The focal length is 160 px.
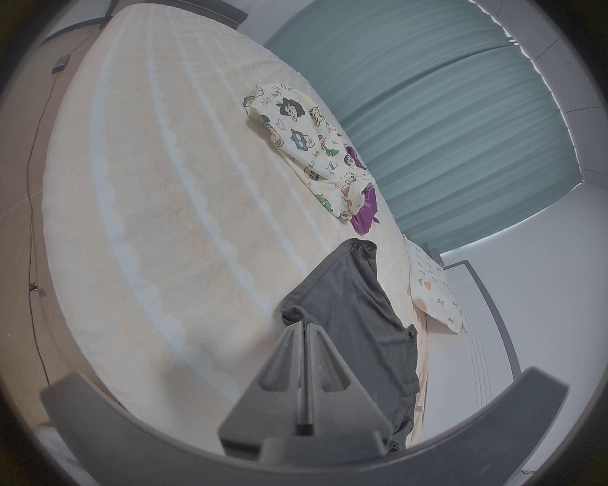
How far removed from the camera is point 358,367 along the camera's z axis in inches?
8.04

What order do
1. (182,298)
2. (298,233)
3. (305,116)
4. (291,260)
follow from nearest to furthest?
(182,298), (291,260), (298,233), (305,116)

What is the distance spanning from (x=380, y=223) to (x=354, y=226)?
1.110 ft

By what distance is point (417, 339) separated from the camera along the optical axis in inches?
23.63

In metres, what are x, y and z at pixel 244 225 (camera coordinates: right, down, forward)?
(-0.063, -0.019, 0.171)

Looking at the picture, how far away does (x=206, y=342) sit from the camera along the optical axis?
0.338ft

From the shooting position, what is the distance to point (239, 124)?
8.71 inches

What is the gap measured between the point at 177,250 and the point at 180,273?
0.019 m

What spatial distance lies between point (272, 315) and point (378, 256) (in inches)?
16.67

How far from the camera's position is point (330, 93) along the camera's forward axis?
1228mm

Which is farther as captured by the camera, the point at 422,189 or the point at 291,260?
the point at 422,189

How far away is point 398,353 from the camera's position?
1.150ft

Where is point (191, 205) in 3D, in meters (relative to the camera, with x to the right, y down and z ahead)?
(-0.103, -0.035, 0.132)

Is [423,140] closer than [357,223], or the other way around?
[357,223]

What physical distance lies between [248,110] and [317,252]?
288 millimetres

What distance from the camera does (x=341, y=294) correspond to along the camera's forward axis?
9.50 inches

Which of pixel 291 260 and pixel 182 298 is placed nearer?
pixel 182 298

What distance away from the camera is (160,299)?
0.091 meters

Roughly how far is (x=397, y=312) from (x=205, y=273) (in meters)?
0.538

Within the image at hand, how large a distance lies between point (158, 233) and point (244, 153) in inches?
6.37

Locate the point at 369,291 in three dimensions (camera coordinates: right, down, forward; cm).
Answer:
(13.9, 10.2, 32.4)

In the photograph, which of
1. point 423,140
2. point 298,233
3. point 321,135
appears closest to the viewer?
point 298,233

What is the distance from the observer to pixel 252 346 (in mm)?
127
